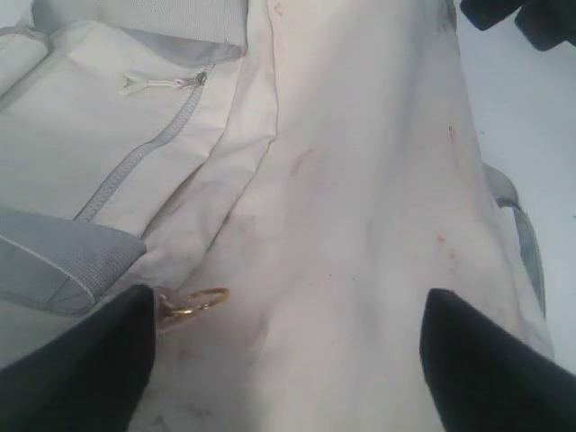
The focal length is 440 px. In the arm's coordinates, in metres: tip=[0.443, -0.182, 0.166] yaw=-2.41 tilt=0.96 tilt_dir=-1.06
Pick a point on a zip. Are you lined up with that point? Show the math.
Zip: at (93, 209)
Where the gripper would land if lowered vertically: (205, 398)
Error right in the image ≈ -0.078 m
Error up in the image ≈ 0.096 m
Image right, in the arm's axes = (cos(yaw), sin(yaw)) = (cos(-2.41), sin(-2.41)) = (-0.744, -0.668)
Image up, in the arm's axes = (-sin(yaw), cos(yaw)) = (0.668, -0.744)
Move = error right × image right + error up × image up = -0.078 × (-0.744, -0.668) + 0.096 × (0.668, -0.744) = (0.122, -0.019) m
New position = tip + move = (0.443, -0.182) + (0.122, -0.019) = (0.565, -0.201) m
Distance to move = √(0.122² + (-0.019)²) = 0.123 m
Lined up (within 0.02 m)? 0.123 ≥ 0.02, so no
